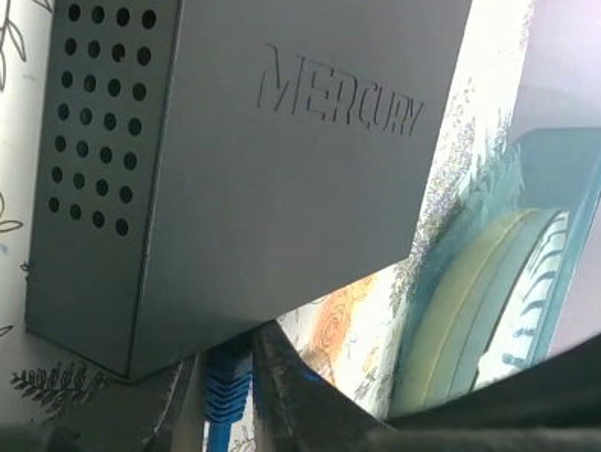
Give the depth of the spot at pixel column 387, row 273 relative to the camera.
About 0.309 m from the camera.
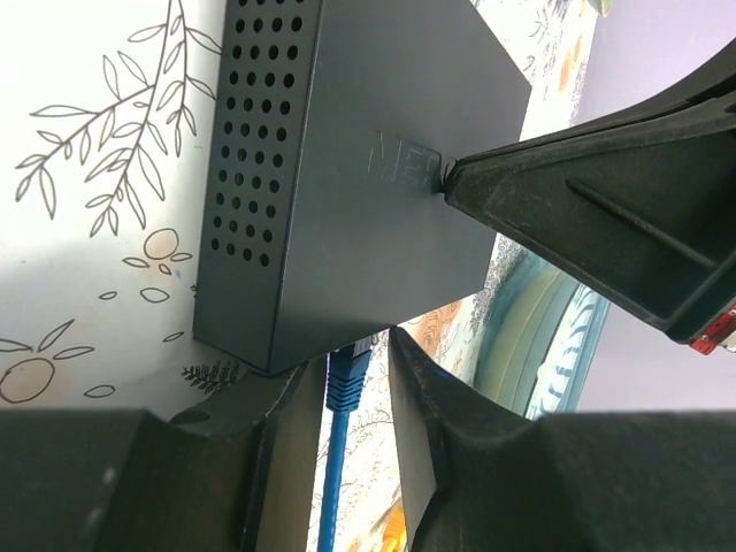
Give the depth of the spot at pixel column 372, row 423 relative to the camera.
About 0.216 m from the camera.
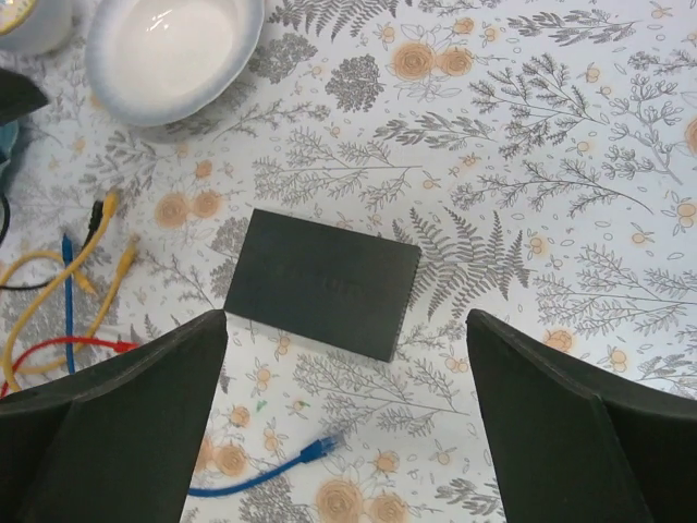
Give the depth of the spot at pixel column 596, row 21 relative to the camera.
About 0.381 m from the camera.
